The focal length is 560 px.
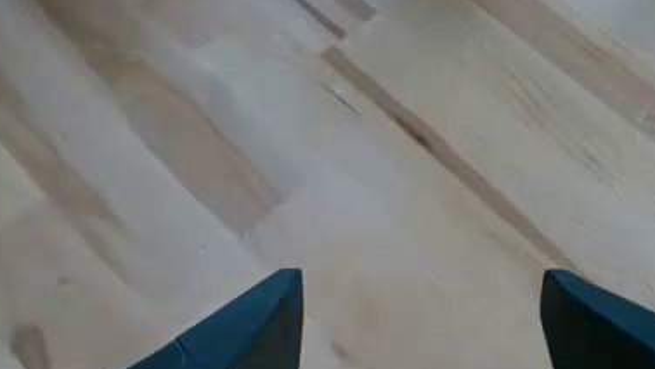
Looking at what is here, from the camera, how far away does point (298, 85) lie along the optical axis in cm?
26.9

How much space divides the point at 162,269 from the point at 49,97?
100 millimetres

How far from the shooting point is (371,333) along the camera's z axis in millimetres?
218

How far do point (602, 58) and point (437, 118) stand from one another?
100mm

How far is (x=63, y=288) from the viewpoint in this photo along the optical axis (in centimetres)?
22.4

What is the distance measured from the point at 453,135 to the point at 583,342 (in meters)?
0.182

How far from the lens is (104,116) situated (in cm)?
25.9

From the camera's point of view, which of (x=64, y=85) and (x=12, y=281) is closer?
(x=12, y=281)

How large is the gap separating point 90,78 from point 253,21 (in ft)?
0.266

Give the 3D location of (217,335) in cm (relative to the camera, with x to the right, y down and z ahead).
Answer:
(-1.5, 2.0, 7.7)

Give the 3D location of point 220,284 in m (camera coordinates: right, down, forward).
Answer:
(-0.042, 0.040, 0.226)

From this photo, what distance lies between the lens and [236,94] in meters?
0.266

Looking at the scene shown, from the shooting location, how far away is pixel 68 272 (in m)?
0.227

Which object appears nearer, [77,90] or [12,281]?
[12,281]

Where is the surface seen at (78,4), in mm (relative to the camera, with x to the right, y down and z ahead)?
(-121, -88, 287)

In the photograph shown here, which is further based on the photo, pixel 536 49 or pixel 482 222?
pixel 536 49

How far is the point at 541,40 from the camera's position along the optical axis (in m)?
0.286

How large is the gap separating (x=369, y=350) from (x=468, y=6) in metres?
0.188

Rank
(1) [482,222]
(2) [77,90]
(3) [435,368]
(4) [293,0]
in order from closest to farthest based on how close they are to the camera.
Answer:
(3) [435,368] < (1) [482,222] < (2) [77,90] < (4) [293,0]

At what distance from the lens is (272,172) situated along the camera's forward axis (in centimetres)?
24.8

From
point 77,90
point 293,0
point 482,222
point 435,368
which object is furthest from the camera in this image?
point 293,0

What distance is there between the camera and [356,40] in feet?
0.925
